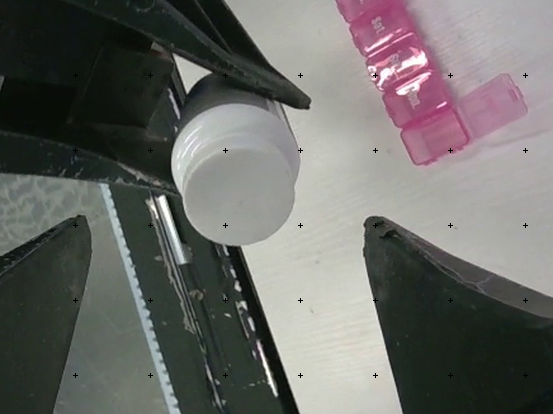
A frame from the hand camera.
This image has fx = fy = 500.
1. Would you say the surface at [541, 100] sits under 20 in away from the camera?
yep
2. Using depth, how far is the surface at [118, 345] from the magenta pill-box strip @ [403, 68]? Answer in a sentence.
A straight line from the surface at [118, 345] to the magenta pill-box strip @ [403, 68] would be 15 in long.
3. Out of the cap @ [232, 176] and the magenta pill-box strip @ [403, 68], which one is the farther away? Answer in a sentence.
Given the cap @ [232, 176] and the magenta pill-box strip @ [403, 68], the farther one from the lens is the magenta pill-box strip.
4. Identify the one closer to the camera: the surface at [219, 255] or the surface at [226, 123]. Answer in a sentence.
Between the surface at [219, 255] and the surface at [226, 123], the one more in the foreground is the surface at [226, 123].
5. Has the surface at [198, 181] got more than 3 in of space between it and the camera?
yep
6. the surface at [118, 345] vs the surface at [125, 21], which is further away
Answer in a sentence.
Of the surface at [118, 345] and the surface at [125, 21], the camera is farther from the surface at [118, 345].
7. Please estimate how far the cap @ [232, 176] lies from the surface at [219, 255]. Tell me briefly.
Straight-line distance, the cap @ [232, 176] to the surface at [219, 255]: 11 in.
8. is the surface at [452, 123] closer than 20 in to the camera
yep
